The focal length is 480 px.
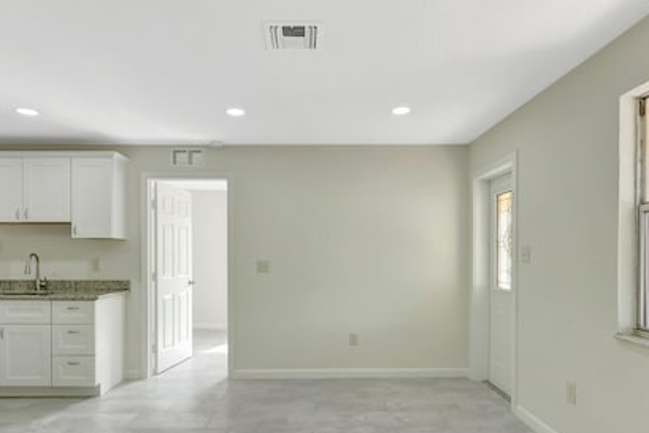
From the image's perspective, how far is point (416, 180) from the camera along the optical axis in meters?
4.90

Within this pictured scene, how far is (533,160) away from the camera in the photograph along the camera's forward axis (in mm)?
3493

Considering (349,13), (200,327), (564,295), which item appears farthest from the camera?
(200,327)

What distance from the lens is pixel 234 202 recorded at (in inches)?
189

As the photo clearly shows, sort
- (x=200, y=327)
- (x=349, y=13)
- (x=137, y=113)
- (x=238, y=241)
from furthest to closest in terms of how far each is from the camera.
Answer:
(x=200, y=327) > (x=238, y=241) > (x=137, y=113) > (x=349, y=13)

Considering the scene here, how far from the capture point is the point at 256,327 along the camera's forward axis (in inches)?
186

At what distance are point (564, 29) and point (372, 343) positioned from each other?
10.6 ft

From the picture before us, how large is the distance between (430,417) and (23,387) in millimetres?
3523

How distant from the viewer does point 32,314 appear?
4152 millimetres

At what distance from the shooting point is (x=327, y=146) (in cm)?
492

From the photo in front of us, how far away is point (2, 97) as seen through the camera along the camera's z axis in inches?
136

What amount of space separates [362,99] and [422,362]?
2.71 metres

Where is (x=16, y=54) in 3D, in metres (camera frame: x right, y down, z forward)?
(-1.72, -0.89, 2.77)

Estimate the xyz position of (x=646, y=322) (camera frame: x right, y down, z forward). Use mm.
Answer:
(1669, 556, 2440)

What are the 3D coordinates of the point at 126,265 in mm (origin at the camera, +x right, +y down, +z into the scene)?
(-2000, 509, 4794)

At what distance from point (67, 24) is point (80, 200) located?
2.49 meters

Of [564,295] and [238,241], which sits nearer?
[564,295]

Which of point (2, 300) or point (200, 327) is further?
point (200, 327)

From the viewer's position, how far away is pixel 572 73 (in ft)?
9.93

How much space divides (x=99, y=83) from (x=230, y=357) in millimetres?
2739

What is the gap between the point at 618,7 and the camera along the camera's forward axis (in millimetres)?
2319

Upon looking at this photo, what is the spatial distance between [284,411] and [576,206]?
2.56 metres
